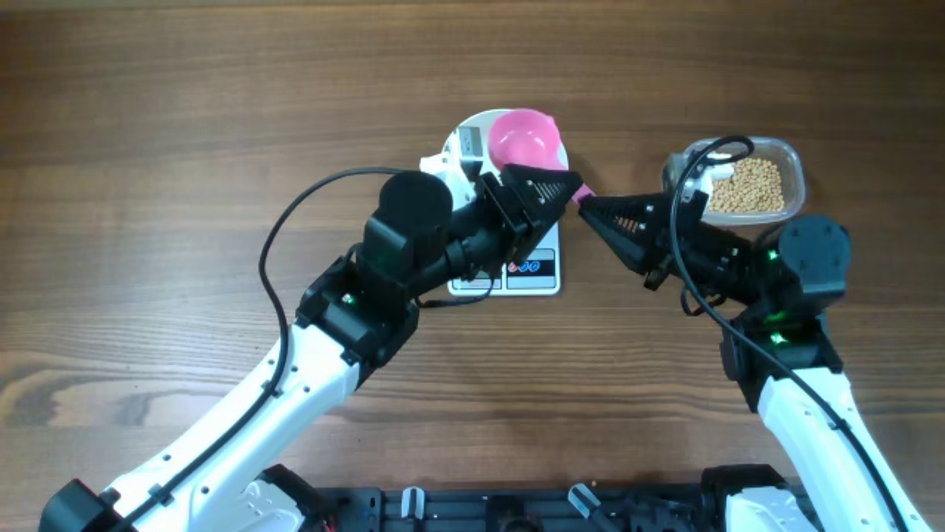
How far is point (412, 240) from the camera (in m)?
0.496
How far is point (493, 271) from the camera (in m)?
0.641
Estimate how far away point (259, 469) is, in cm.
47.3
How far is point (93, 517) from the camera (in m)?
0.401
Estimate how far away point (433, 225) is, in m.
0.497
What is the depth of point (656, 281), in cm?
65.7
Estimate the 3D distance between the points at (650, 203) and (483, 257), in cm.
17.0
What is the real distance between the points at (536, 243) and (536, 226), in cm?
8.0
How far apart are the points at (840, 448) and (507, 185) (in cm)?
33.6
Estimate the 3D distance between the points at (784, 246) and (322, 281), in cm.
37.2
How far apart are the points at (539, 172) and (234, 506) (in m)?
0.407
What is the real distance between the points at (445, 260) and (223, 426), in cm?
21.9
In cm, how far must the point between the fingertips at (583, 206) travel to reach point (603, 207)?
1.9
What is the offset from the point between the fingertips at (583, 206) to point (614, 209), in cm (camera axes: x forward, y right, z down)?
-0.4, 2.9, 0.3
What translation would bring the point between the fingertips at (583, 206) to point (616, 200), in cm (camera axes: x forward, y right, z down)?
-0.8, 3.0, -0.5
